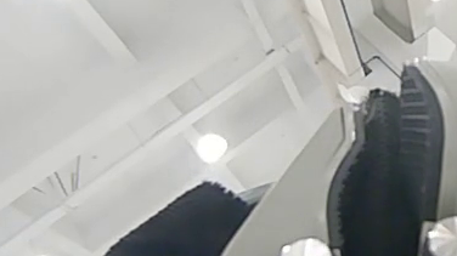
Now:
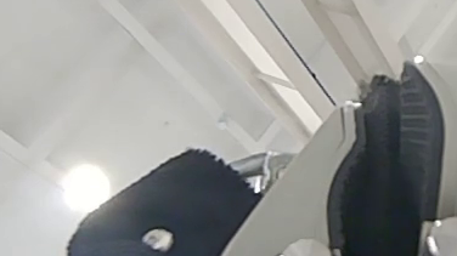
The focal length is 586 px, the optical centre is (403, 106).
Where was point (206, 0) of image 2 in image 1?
out of view
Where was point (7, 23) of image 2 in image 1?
out of view
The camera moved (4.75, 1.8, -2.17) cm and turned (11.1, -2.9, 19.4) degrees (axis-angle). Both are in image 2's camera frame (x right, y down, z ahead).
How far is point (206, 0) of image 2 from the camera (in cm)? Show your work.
Match in image 1: out of view, so can't triangulate
Estimated depth ≈ 406.6 cm
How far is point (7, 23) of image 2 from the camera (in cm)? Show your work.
Match in image 1: out of view, so can't triangulate
Estimated depth ≈ 357.2 cm
